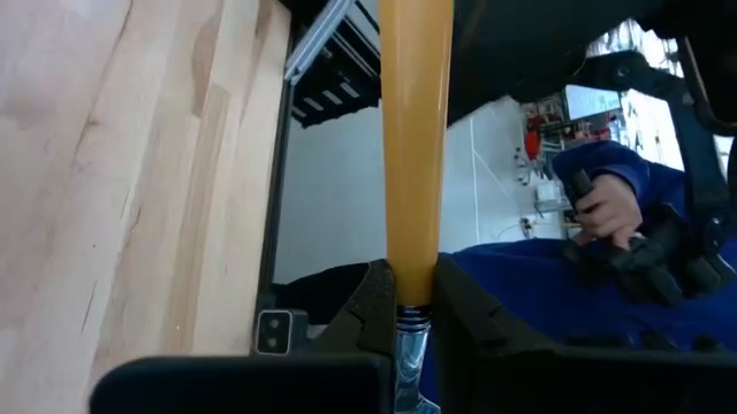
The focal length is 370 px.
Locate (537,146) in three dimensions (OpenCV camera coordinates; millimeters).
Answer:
(2099, -811, 4714)

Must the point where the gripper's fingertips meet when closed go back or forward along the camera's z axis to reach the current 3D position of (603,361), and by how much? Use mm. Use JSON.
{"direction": "back", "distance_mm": 75}

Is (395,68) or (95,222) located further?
(95,222)

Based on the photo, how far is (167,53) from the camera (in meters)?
0.352

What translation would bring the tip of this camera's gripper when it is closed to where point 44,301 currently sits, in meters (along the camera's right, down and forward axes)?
(-0.230, 0.043, 0.139)

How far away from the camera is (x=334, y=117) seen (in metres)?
0.742

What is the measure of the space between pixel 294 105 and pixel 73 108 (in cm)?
45.2

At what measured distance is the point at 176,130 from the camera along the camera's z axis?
34.8cm

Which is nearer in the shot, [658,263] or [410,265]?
[410,265]

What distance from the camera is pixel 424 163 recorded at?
98mm

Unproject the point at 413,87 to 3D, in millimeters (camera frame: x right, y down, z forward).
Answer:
(11, -31, 94)

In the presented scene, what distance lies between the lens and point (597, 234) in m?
0.442

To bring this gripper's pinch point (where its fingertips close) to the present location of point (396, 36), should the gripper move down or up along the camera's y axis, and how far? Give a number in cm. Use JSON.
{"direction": "up", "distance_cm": 6.3}

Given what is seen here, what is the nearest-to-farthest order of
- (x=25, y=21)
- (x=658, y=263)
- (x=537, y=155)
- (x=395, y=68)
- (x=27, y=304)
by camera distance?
(x=395, y=68)
(x=27, y=304)
(x=25, y=21)
(x=658, y=263)
(x=537, y=155)

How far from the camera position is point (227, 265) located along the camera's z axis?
37.1 cm

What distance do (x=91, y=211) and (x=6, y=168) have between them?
5.4 cm

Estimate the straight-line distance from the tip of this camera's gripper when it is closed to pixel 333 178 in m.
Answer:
1.893

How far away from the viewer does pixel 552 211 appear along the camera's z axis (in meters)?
4.456

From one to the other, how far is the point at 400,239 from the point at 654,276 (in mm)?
438

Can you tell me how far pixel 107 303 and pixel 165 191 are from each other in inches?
4.01

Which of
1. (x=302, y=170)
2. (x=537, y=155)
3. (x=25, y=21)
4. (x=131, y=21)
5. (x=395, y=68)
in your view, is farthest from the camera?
(x=537, y=155)

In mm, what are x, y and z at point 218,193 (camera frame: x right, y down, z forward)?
(-155, -17, 376)

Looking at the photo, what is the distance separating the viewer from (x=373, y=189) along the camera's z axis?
90.94 inches

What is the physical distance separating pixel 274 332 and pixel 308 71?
0.436 meters

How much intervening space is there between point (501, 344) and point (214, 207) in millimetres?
357

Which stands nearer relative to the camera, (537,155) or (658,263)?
(658,263)

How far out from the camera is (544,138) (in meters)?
4.689
